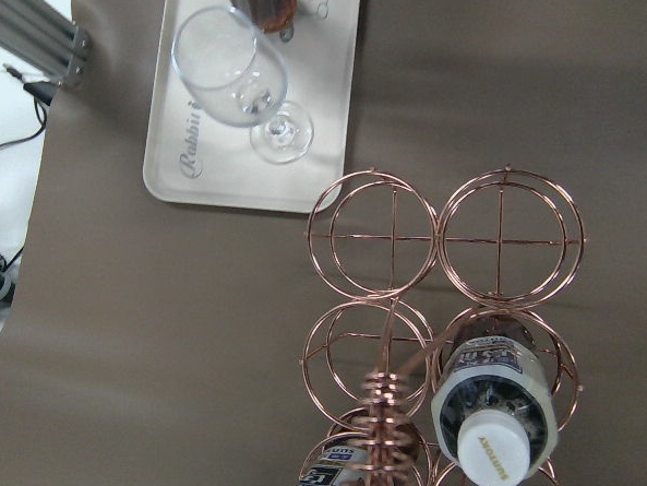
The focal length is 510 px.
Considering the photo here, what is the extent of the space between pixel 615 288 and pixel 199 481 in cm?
44.9

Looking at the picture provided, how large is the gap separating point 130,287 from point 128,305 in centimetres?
1.9

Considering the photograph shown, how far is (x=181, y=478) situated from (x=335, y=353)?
0.659ft

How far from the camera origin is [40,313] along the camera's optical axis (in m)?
0.561

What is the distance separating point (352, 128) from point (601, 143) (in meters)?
0.249

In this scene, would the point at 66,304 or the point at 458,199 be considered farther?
the point at 66,304

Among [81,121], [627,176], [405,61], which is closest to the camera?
[627,176]

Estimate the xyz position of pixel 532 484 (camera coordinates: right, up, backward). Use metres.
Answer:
(0.194, -0.224, -0.467)

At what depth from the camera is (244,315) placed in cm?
52.8

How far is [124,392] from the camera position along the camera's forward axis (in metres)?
0.535

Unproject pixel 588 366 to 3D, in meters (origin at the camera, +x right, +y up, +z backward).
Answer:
(0.249, -0.116, -0.473)

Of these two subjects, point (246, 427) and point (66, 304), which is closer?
point (246, 427)

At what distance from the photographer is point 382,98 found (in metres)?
0.541

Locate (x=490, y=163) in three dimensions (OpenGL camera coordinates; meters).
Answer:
(0.170, 0.081, -0.514)

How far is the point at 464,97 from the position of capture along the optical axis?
528 millimetres

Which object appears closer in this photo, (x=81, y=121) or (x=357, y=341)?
(x=357, y=341)

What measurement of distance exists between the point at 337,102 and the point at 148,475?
0.435 meters

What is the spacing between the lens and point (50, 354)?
0.553 meters

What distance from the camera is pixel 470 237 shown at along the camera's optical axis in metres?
0.506

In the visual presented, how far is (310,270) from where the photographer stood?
20.71 inches

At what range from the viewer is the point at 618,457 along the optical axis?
0.458 metres

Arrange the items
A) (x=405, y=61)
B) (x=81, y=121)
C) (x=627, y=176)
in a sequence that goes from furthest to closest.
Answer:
(x=81, y=121)
(x=405, y=61)
(x=627, y=176)

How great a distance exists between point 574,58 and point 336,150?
0.260m
